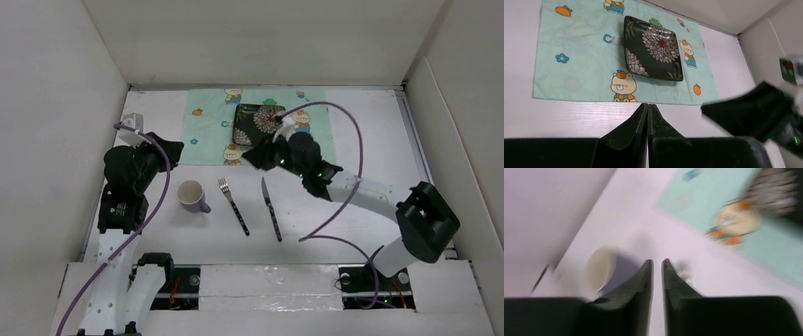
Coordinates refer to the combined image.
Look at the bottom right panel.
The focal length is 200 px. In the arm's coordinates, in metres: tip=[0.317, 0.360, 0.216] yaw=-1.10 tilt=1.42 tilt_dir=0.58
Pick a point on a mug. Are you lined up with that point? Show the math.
Mug: pixel (601, 268)
Where the gripper would land, going straight down: (735, 303)
Error right in the image ≈ -0.197 m
Error up in the image ≈ 0.068 m
Image right, in the arm's axes = (cos(yaw), sin(yaw)) = (cos(-1.10), sin(-1.10)) = (0.454, -0.891)
Image up, in the arm's axes = (-sin(yaw), cos(yaw)) = (0.891, 0.454)
Move = error right × image right + error up × image up = -0.197 × (0.454, -0.891) + 0.068 × (0.891, 0.454) = (-0.029, 0.206) m
Target = tip + move = (0.317, 0.360) + (-0.029, 0.206) = (0.288, 0.566) m
Length of the move = √((-0.029)² + 0.206²) = 0.208 m
Lined up (within 0.02 m)? 0.208 ≥ 0.02, so no
